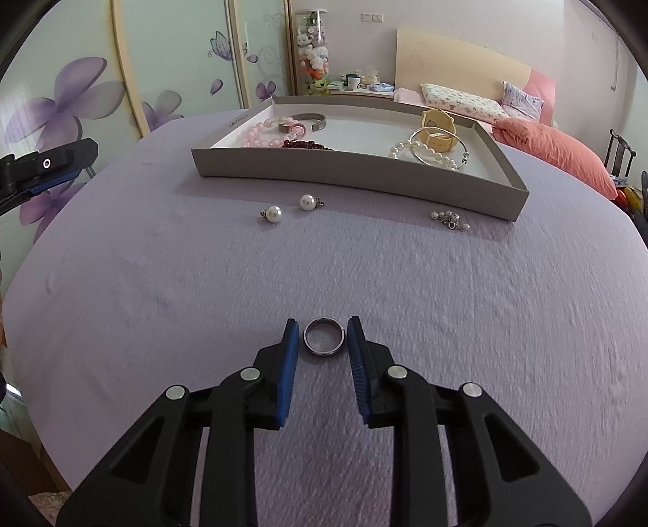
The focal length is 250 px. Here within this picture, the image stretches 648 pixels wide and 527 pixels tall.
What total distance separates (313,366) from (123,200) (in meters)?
0.31

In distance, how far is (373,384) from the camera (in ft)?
0.23

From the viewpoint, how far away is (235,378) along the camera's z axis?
70 millimetres

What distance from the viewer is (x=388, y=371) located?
73mm

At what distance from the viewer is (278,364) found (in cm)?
7.9

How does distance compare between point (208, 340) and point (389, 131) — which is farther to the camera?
point (389, 131)

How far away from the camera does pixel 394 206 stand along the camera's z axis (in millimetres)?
193

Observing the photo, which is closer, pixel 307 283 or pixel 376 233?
pixel 307 283

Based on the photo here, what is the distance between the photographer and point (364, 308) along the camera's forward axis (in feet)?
0.45

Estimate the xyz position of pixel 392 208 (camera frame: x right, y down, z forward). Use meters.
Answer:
(0.055, -0.044, 0.192)

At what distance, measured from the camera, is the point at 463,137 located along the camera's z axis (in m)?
0.29

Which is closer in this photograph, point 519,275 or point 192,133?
point 519,275

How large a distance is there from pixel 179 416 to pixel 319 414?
7.0 cm

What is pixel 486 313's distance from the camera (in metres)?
0.13

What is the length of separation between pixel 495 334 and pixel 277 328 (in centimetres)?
12.9

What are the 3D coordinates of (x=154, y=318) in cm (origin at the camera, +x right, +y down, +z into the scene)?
(-11.2, 3.6, 13.5)

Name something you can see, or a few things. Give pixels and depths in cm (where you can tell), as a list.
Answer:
- purple worktop [162, 284]: 15.2 cm
- silver ring [325, 335]

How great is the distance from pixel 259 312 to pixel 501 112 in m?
2.00
